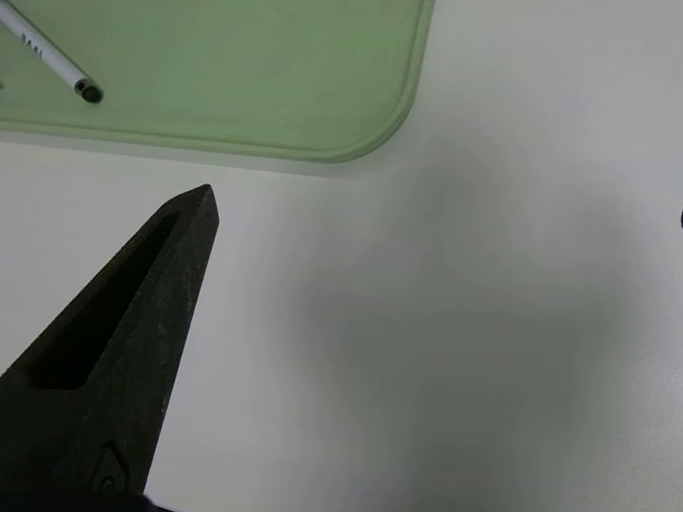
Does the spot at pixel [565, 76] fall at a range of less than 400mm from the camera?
yes
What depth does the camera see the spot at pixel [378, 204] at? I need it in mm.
around 236mm
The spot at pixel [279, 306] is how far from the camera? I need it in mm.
around 243mm
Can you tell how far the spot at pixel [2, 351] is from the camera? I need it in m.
around 0.288m
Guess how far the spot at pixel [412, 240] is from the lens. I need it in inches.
around 9.0in
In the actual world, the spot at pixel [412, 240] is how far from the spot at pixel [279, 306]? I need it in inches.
around 2.3in
